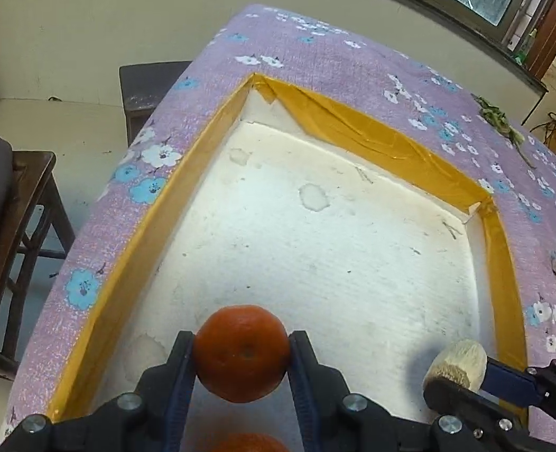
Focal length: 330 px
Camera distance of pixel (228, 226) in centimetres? 18.1 cm
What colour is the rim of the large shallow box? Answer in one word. Yellow
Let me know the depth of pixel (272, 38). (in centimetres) 39.0 cm
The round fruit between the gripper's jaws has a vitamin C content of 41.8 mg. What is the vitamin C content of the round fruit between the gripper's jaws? 41.8 mg
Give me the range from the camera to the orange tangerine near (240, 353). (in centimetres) 9.8 cm
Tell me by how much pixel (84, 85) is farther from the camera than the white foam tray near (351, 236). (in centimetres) 104.6 cm
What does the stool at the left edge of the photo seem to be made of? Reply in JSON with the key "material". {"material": "wood"}
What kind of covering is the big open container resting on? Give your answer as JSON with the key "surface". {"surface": "tablecloth with a floral pattern"}
